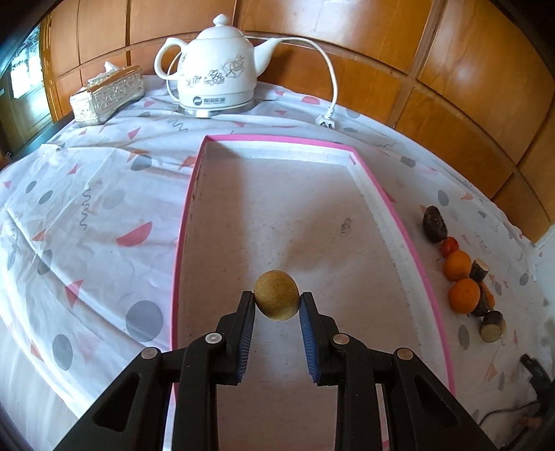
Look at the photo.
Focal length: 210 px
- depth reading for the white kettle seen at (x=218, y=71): 244 mm.
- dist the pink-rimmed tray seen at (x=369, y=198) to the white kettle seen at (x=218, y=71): 293 mm.
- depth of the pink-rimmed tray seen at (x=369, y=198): 220 mm.
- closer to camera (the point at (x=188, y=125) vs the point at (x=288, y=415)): The point at (x=288, y=415).
